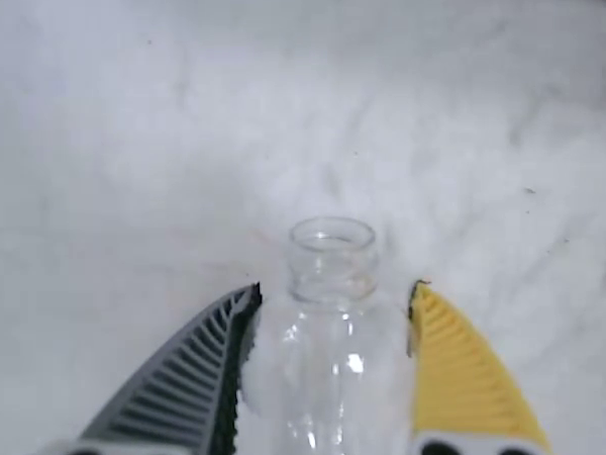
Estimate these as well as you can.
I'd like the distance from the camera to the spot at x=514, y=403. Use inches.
3.9 inches
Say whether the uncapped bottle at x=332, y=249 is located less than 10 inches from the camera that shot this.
yes
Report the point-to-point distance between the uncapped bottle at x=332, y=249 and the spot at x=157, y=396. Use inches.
2.5 inches
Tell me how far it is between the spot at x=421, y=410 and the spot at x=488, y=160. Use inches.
3.0 inches
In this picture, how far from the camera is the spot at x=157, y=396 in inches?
4.0 inches
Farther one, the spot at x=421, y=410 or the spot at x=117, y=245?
the spot at x=117, y=245
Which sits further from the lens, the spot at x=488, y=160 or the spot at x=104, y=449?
the spot at x=488, y=160
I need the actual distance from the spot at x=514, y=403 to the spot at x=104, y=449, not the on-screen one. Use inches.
3.3 inches
